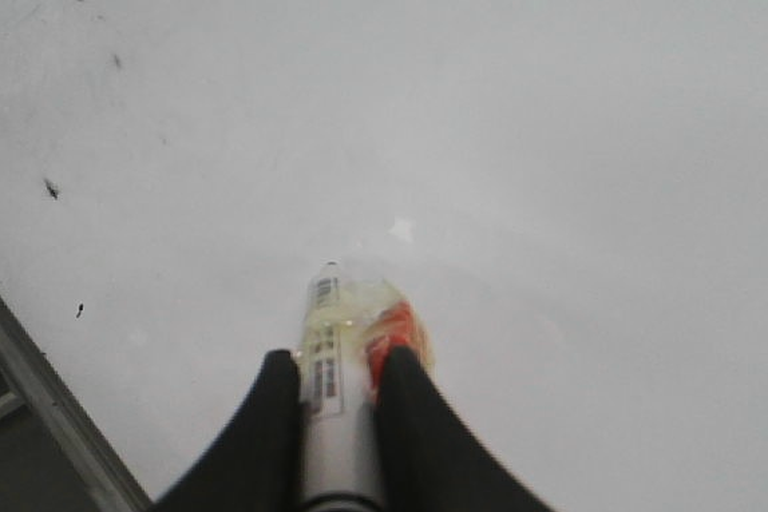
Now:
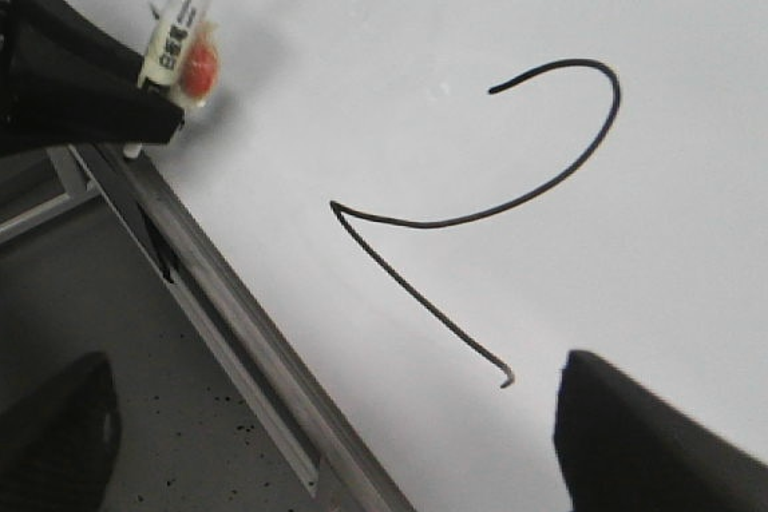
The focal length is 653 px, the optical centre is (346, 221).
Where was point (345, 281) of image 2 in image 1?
hidden
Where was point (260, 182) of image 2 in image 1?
[172, 371]
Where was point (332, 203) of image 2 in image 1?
hidden
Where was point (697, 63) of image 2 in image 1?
[663, 182]
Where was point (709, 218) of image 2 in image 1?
[722, 372]
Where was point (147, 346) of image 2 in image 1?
out of view
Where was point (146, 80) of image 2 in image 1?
moved
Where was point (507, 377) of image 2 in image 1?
out of view
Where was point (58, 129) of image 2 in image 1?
moved
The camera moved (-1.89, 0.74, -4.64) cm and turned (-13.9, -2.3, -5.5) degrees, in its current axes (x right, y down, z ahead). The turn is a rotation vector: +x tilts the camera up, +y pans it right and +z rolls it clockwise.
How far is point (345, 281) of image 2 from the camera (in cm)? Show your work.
Same point in image 1: hidden, so can't triangulate
Depth by eye ≈ 28.7 cm
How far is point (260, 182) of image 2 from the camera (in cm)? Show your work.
Same point in image 1: (172, 371)
Lens distortion: small
Without the rotation = (172, 371) rotated by (13.9, 2.3, 5.5) degrees = (198, 194)
Disparity in x = 198 - 260 = -62 px
Pixels from centre = 198 - 346 = -148 px
Depth = (focal length * move right - pixels from centre * move ahead) / disparity = (653 * (-1.89) - (-148) * (-4.64)) / (-62) = (-1234.17 - 686.72) / (-62) = -1920.89 / (-62) = 31.0 cm
